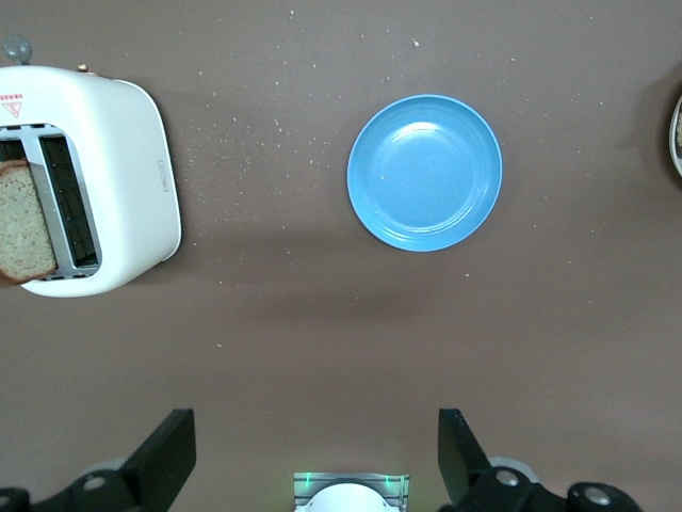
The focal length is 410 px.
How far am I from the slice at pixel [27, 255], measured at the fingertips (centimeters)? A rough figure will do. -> ~36 centimeters.
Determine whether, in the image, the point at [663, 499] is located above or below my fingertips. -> Below.
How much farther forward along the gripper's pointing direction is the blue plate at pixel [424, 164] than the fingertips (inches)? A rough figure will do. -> ~15 inches.
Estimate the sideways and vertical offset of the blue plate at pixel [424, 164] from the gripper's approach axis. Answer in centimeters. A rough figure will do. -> 11 centimeters right, 15 centimeters up.
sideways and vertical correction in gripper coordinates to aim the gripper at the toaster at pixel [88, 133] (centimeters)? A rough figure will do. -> 23 centimeters left, 16 centimeters up.
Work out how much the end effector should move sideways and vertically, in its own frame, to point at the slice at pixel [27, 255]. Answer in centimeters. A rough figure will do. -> 28 centimeters left, 5 centimeters up.
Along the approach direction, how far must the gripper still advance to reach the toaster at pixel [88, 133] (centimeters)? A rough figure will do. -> ~23 centimeters.
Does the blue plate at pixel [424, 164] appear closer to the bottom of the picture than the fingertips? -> No.
